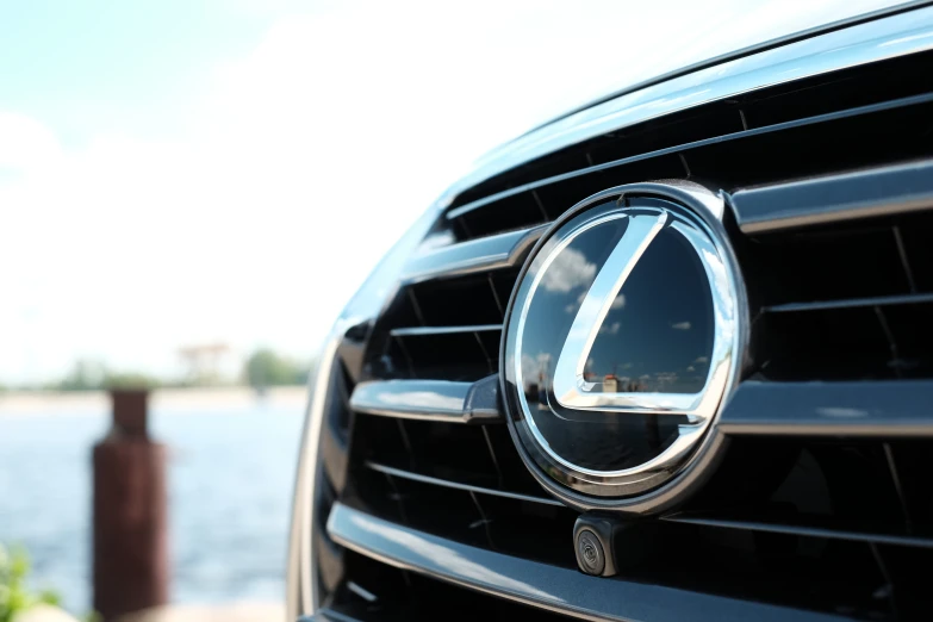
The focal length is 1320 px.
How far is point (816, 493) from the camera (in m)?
0.660
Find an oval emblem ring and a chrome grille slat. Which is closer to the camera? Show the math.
Oval emblem ring: at (624, 346), depth ≈ 68.4 cm
Chrome grille slat: at (461, 485), depth ≈ 79.9 cm
Depths: 68.4 < 79.9
Answer: oval emblem ring
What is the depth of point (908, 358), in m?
0.625
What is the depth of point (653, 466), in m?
0.667
